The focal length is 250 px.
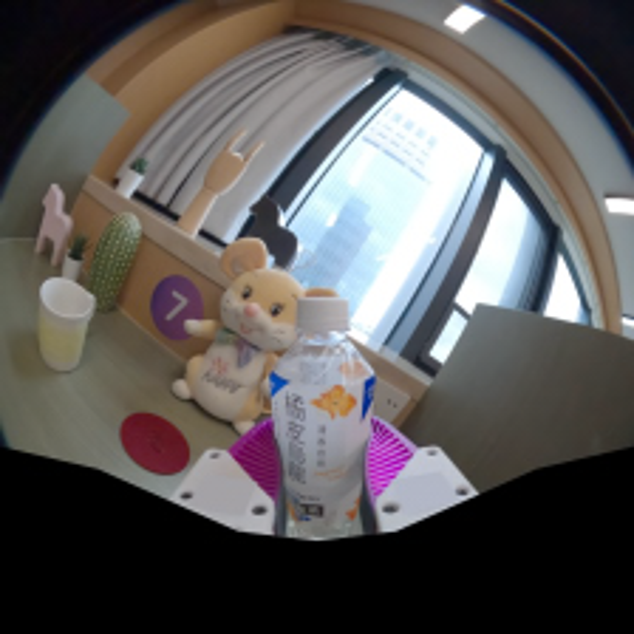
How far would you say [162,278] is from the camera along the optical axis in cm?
38.6

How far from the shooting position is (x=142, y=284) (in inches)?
15.18

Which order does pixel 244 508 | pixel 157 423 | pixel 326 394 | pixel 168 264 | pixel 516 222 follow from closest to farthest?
pixel 244 508 < pixel 326 394 < pixel 157 423 < pixel 168 264 < pixel 516 222

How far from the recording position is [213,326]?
0.344m

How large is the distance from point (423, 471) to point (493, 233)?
142.1 cm

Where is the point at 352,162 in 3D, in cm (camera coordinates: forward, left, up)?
(98.5, -16.1, 71.3)

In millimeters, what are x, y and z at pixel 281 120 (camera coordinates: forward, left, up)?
(649, 126, 681)

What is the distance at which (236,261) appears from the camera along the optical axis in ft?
1.122

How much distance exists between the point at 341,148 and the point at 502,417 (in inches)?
43.95

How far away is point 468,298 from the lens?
1072 mm

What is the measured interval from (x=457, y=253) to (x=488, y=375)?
82.3 cm

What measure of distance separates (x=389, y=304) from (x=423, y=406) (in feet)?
2.458

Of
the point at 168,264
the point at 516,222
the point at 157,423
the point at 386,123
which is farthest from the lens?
the point at 516,222

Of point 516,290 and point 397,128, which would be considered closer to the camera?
point 397,128

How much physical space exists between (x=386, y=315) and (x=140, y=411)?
1.069 m

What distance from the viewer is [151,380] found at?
0.300 meters

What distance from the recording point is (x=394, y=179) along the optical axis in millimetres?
1020

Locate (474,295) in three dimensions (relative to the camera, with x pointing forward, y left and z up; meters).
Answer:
(1.075, -0.794, 0.103)

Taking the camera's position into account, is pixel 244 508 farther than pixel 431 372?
No

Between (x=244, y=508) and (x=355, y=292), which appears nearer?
(x=244, y=508)

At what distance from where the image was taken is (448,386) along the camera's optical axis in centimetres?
39.9

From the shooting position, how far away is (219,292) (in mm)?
397

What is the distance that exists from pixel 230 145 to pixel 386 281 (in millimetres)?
878
